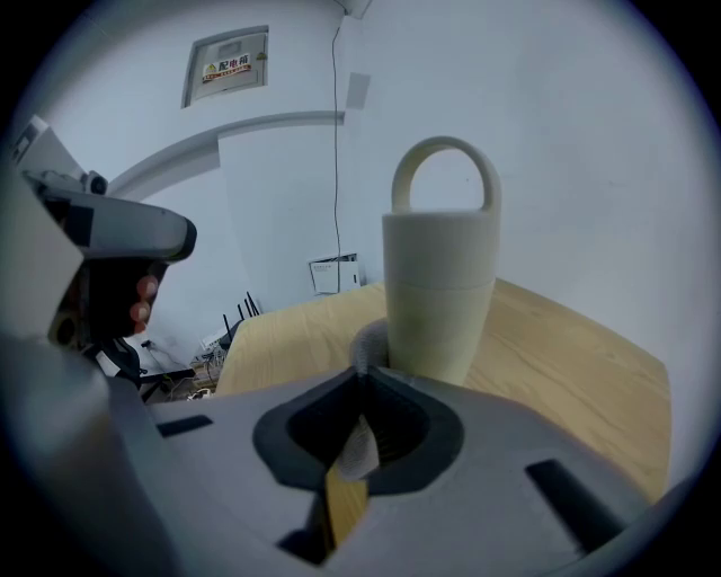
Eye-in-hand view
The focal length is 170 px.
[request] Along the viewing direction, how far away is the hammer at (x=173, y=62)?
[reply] no hammer in view
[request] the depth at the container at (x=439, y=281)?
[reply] around 6.6 centimetres
